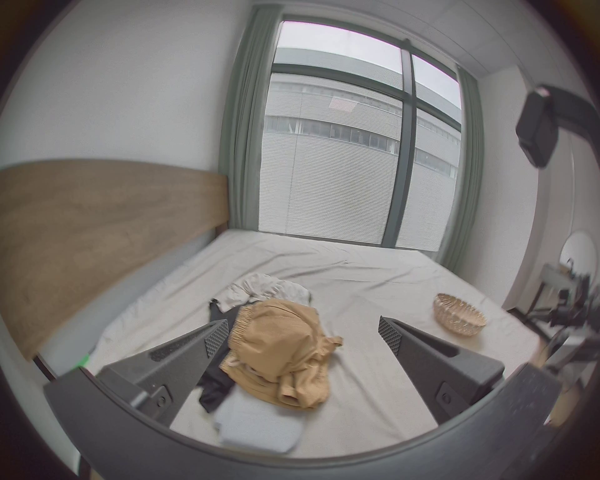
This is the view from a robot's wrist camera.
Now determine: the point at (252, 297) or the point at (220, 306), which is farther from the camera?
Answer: the point at (252, 297)
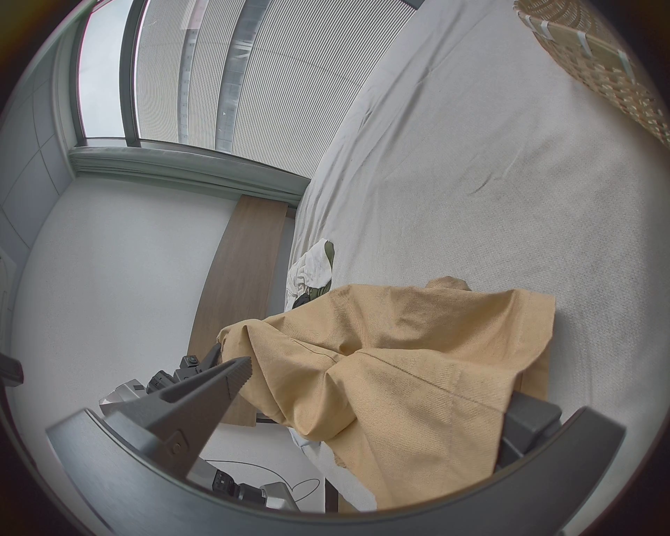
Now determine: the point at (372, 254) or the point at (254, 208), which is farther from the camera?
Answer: the point at (254, 208)
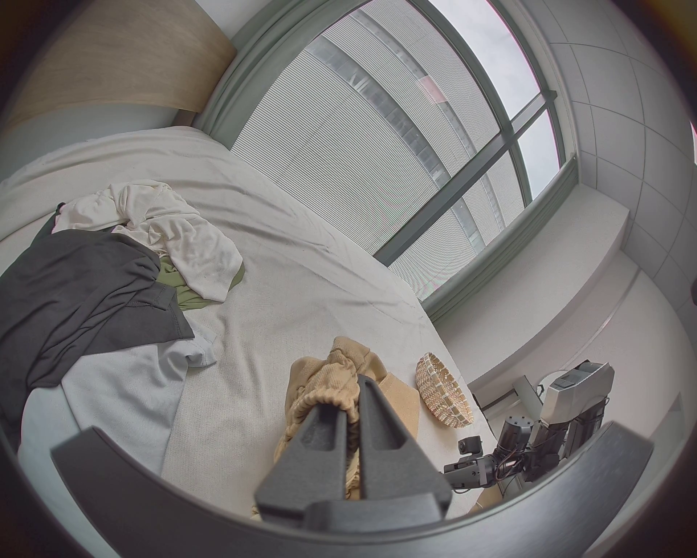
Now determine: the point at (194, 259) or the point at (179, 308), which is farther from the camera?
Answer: the point at (194, 259)
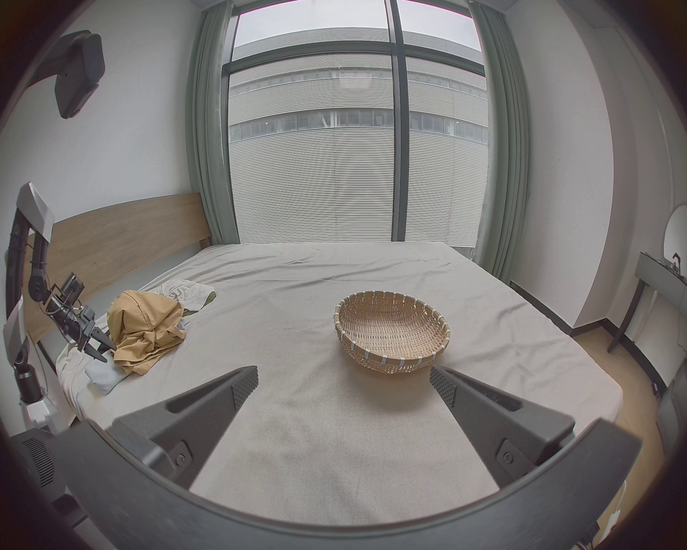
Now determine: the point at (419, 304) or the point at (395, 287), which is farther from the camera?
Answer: the point at (395, 287)
